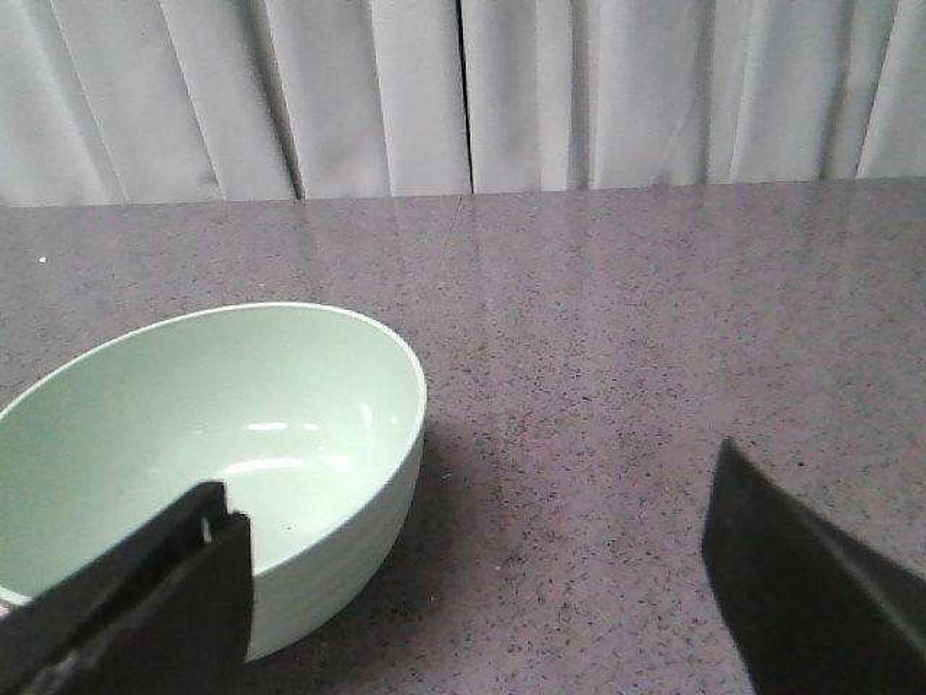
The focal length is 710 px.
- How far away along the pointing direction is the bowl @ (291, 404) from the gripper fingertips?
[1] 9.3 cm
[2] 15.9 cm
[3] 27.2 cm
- 3
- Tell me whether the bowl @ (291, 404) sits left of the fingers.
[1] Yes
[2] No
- 1
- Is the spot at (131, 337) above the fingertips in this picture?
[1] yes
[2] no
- 1
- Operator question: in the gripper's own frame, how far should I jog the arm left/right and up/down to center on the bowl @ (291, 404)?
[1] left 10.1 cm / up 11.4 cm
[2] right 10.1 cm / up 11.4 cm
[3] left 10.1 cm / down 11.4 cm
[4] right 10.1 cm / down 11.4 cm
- 3
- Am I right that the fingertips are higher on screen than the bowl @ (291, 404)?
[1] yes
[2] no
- 2
